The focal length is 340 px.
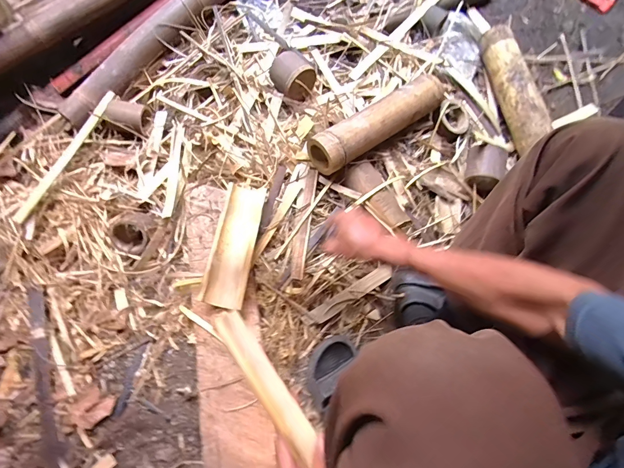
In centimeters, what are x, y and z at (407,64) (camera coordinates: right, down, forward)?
(22.9, -40.5, 82.3)

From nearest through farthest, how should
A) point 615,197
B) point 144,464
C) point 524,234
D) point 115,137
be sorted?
1. point 615,197
2. point 524,234
3. point 144,464
4. point 115,137

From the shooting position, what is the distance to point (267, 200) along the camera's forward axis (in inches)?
27.45

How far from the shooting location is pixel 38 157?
804 mm

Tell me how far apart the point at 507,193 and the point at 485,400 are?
1.184 ft

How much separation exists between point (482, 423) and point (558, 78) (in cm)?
104.2

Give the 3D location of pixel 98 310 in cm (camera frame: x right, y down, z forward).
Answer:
(-41.3, 14.9, 66.7)

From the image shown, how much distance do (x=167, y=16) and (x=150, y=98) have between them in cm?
19.7

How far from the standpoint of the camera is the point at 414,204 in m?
0.729

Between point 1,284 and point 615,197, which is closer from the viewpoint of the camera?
point 615,197

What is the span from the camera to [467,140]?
810 millimetres

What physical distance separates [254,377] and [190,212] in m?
0.436

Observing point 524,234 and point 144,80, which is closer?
point 524,234

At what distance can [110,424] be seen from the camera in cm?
61.9

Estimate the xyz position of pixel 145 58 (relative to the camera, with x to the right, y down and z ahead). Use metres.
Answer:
(-0.403, -0.425, 0.834)

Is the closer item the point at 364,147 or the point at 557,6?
the point at 364,147

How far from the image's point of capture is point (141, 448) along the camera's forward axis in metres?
0.612

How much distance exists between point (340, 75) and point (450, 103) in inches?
10.98

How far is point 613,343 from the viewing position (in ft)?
0.894

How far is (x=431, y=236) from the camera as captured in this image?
746 mm

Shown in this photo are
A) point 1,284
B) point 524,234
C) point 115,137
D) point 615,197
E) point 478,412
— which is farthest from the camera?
point 115,137

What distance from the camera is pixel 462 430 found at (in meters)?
0.143

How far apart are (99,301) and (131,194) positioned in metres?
0.232
